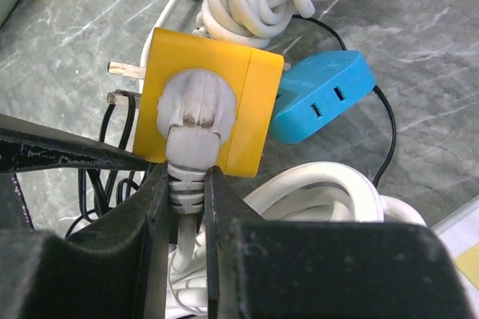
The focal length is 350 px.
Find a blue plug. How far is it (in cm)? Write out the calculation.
Position in the image: (327, 82)
Edge pixels: (271, 122), (363, 57)
Size in the image = sqrt((363 - 271)^2 + (122 - 57)^2) = 113 px
True size: about 5.0 cm
Depth = focal length * true size / size in the image = 350 * 5.0 / 113 = 15.5 cm
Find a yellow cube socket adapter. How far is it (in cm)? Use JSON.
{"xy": [249, 66], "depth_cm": 15.1}
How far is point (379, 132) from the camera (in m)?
0.19
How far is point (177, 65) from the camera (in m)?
0.15
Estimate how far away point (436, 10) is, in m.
0.19
